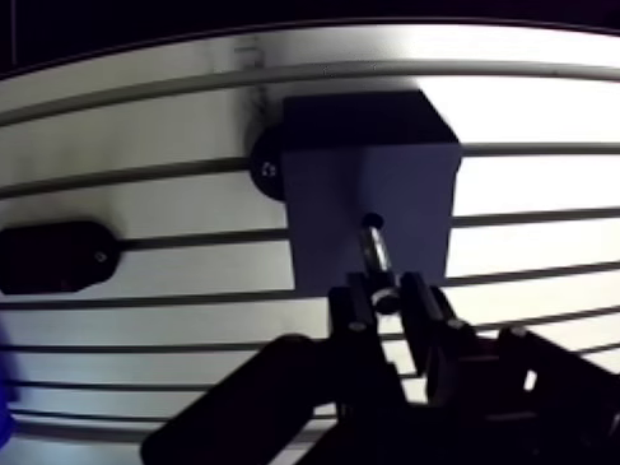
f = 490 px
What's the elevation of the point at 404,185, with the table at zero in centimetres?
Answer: 7.0 cm
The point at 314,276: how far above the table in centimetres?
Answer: 7.1 cm
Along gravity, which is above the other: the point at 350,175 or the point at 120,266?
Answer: the point at 350,175
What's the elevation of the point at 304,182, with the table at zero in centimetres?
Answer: 7.0 cm
